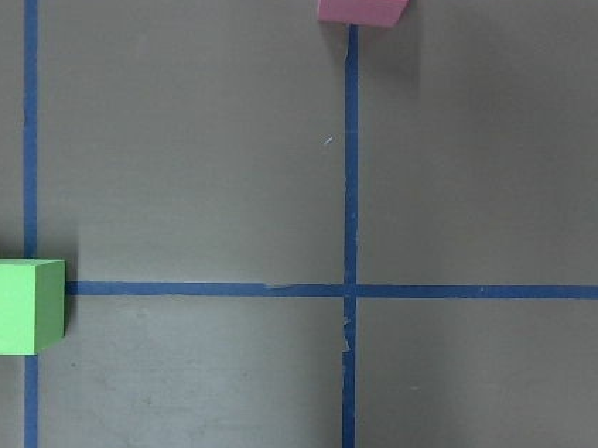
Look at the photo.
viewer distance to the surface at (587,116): 19.6 in
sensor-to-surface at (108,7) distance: 19.2 in
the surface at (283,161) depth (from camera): 19.4 in
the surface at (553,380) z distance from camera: 19.8 in
